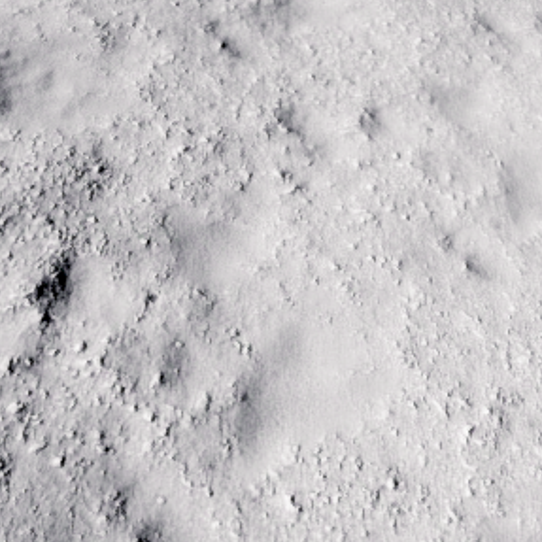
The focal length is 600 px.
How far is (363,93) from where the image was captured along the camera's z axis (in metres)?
7.78

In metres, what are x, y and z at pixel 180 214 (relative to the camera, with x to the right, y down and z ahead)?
(-0.86, -0.58, 6.33)

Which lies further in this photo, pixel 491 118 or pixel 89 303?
pixel 491 118

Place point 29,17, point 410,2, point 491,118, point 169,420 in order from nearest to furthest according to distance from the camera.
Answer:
point 169,420 → point 29,17 → point 491,118 → point 410,2

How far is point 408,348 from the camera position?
5.85 metres

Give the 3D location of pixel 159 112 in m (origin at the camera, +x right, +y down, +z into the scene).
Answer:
(-1.18, -1.78, 7.00)

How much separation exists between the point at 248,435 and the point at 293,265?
1.80 m

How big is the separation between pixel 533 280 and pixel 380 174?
2.16 meters

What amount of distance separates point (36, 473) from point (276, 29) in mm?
6143

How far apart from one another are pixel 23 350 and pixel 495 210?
16.9ft

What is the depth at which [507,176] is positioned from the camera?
23.9 ft

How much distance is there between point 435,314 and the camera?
6.09m

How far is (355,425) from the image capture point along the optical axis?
17.7 feet

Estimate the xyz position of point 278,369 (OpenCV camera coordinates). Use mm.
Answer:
(108, 892, 5603)

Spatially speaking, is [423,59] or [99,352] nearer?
[99,352]

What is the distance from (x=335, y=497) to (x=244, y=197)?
10.5 ft

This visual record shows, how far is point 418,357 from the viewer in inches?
228

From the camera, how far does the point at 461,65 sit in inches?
331

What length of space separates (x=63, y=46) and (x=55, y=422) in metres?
4.33

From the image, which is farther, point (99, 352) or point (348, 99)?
point (348, 99)

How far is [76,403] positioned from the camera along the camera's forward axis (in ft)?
17.0

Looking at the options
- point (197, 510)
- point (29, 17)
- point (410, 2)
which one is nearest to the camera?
point (197, 510)

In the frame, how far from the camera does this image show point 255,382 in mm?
5516
